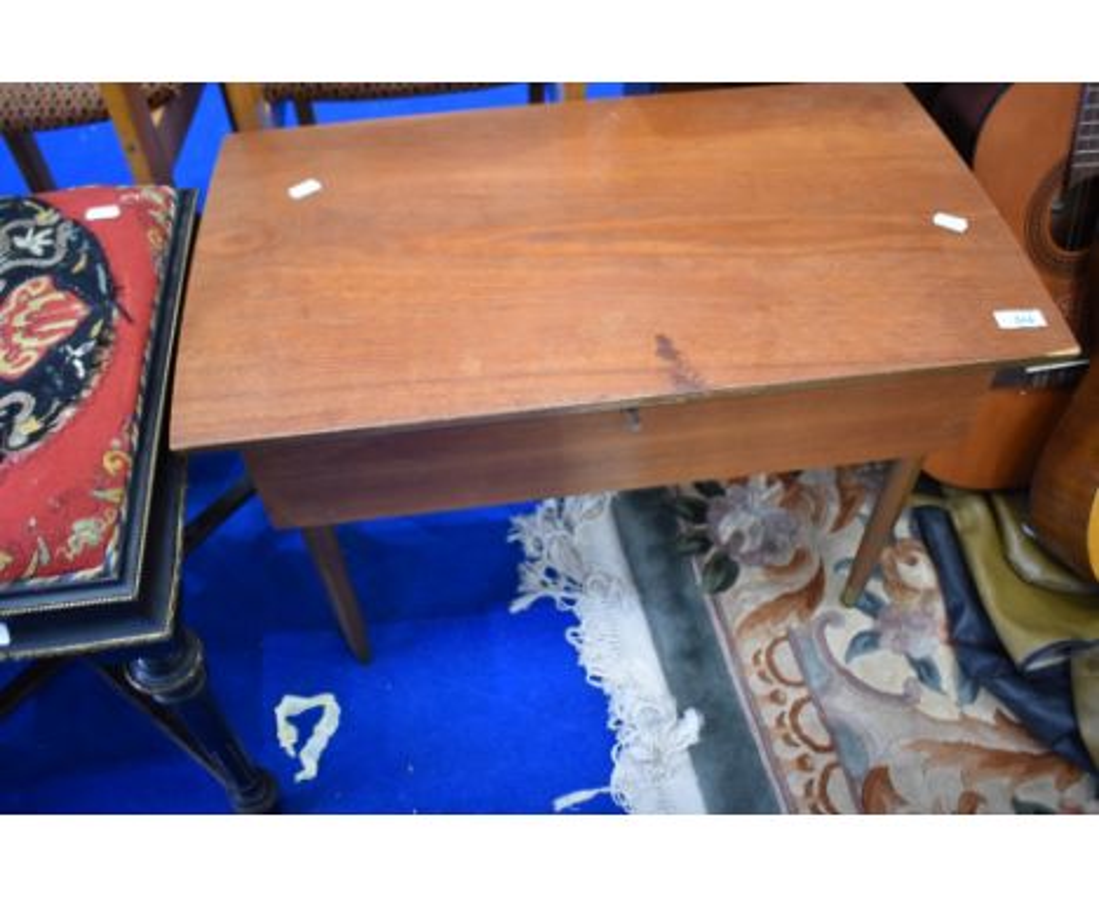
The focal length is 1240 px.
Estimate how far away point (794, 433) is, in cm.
92.7
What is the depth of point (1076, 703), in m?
1.099
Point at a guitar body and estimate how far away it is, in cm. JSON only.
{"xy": [1025, 207], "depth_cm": 108.0}
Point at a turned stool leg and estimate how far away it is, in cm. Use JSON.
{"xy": [193, 717], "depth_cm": 91.6}
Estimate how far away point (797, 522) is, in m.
1.253
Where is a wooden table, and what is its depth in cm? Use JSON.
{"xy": [595, 304], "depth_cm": 88.1}
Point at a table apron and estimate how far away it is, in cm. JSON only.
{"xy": [611, 449], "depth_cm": 91.0}
